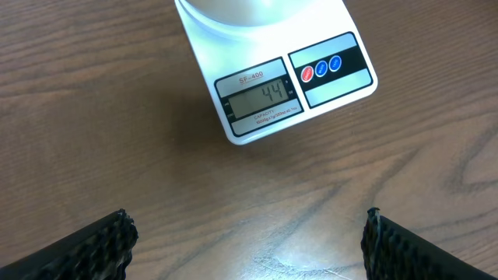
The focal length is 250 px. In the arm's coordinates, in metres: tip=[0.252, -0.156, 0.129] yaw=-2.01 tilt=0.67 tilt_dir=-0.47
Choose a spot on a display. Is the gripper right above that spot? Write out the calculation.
Display: at (268, 94)
Going straight down, the gripper lands at: (244, 209)
Gap right in the picture: about 0.021 m
Gap up in the picture: about 0.101 m
Picture right, in the arm's axes = (cos(yaw), sin(yaw)) = (cos(-2.01), sin(-2.01)) = (-0.425, -0.905)
Picture up, in the arm's axes = (-sin(yaw), cos(yaw)) = (0.905, -0.425)
Move = gap right * picture right + gap up * picture up = 0.021 * (-0.425, -0.905) + 0.101 * (0.905, -0.425) = (0.082, -0.062) m
Goal = tip + move = (0.252, -0.156) + (0.082, -0.062) = (0.334, -0.218) m
Distance to move = sqrt(0.082^2 + (-0.062)^2) = 0.103 m
Lined up (within 0.02 m)? 0.103 >= 0.02, so no
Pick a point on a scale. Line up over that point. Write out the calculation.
Scale: at (288, 69)
Going straight down, the gripper lands at: (244, 209)
Gap right in the picture: about 0.038 m
Gap up in the picture: about 0.125 m
Picture right, in the arm's axes = (cos(yaw), sin(yaw)) = (cos(-2.01), sin(-2.01)) = (-0.425, -0.905)
Picture up, in the arm's axes = (-sin(yaw), cos(yaw)) = (0.905, -0.425)
Move = gap right * picture right + gap up * picture up = 0.038 * (-0.425, -0.905) + 0.125 * (0.905, -0.425) = (0.097, -0.088) m
Goal = tip + move = (0.252, -0.156) + (0.097, -0.088) = (0.349, -0.244) m
Distance to move = sqrt(0.097^2 + (-0.088)^2) = 0.131 m
Lined up before the move (within 0.02 m)? 0.131 >= 0.02, so no
